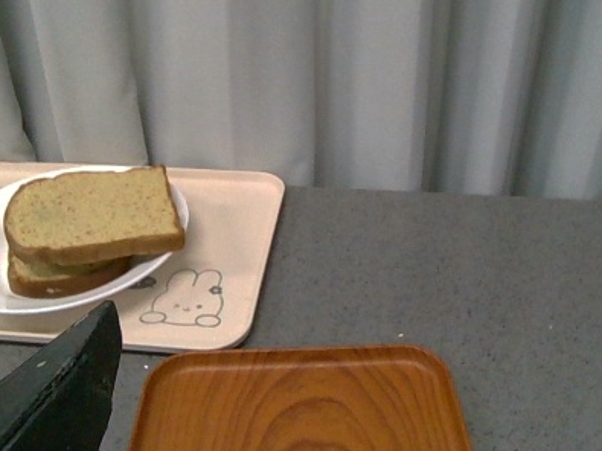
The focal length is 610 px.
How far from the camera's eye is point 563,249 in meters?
0.590

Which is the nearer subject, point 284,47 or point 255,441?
point 255,441

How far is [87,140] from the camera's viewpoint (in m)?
0.662

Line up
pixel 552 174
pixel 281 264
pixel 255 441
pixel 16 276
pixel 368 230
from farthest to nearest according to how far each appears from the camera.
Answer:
pixel 552 174, pixel 368 230, pixel 281 264, pixel 16 276, pixel 255 441

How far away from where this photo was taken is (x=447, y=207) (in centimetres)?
65.5

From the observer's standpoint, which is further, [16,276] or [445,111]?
[445,111]

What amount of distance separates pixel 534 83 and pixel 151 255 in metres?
0.426

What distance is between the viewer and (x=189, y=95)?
629 mm

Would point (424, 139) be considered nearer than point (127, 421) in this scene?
No

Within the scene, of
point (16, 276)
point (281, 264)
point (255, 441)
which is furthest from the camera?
point (281, 264)

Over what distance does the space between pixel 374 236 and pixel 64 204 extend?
0.954 feet

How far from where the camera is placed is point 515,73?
596 millimetres

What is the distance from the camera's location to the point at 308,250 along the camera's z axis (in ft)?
1.945

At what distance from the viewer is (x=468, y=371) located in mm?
461

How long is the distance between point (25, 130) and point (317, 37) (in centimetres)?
35.4

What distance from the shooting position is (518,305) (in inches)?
20.52

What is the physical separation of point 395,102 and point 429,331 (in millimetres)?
242

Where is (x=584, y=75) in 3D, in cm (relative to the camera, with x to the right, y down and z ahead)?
(28.7, -15.2, 59.9)

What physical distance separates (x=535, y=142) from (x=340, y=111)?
220mm

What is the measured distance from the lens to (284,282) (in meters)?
0.552

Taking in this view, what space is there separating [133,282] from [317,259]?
6.81 inches

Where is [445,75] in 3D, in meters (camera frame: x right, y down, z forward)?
(0.152, -0.157, 0.624)

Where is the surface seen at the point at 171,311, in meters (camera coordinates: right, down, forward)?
(-0.108, 0.071, 0.514)
